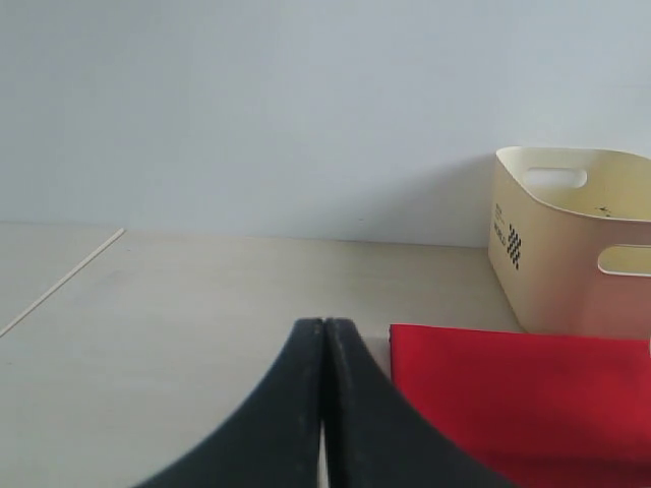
Input: Please identify which of the bin at column 580, row 239 and pixel column 244, row 143 is nearest the camera.
Output: the bin at column 580, row 239
Input: Tell me the distance from the viewpoint to pixel column 551, row 29. Answer in centimetres.
Output: 54.8 centimetres
Input: I want to know how far pixel column 315, row 253 is from the camera. Answer in centimetres.
Output: 64.7 centimetres
Input: Which is nearest the camera out of pixel column 100, row 182 and pixel column 515, row 430?
Output: pixel column 515, row 430
Input: depth of pixel column 165, row 234 relative to pixel column 208, row 397, how much more
Answer in centimetres.
Output: 28.9 centimetres
Input: How far are the bin at column 580, row 239 and pixel column 244, row 143 from each other? Answer in centimetres.
Output: 39.6 centimetres
